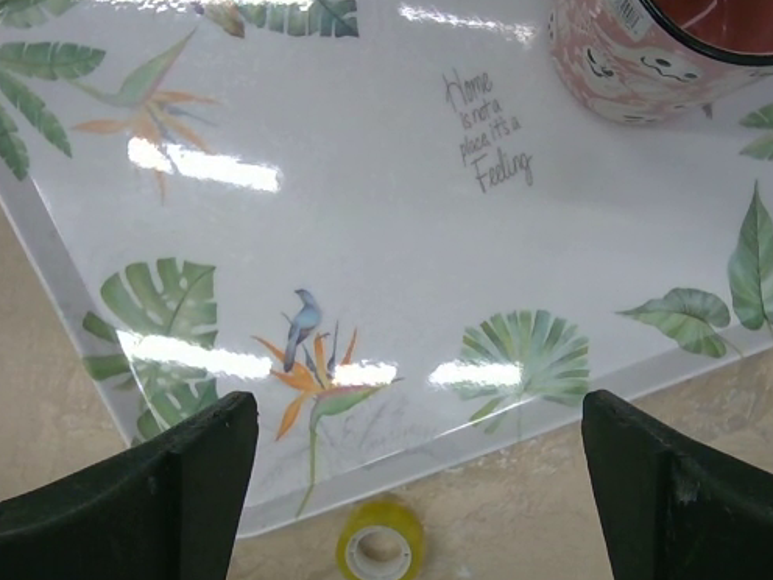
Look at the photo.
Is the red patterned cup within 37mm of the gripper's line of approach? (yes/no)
no
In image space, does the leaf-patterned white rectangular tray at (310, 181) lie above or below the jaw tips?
above
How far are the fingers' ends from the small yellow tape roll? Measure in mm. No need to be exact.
200mm
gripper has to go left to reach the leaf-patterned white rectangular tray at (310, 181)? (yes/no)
yes
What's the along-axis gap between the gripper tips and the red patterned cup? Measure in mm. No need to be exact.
98mm
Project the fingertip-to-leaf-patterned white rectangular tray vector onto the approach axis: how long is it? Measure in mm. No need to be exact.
167mm
